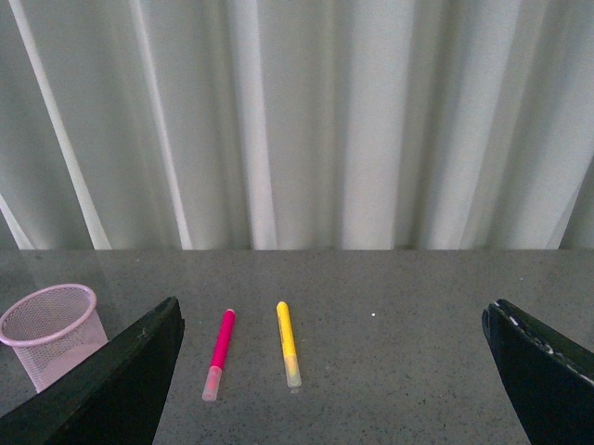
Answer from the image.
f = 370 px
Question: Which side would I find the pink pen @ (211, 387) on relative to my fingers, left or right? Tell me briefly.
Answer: Left, no doubt.

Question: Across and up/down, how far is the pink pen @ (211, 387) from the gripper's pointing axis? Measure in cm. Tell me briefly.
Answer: Shift 10.4 cm left and 28.7 cm down.

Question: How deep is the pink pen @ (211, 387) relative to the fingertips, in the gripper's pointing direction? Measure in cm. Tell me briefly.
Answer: 18.7 cm ahead.

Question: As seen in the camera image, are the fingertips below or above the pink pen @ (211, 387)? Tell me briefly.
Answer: In the camera image, the fingertips are above the pink pen @ (211, 387).

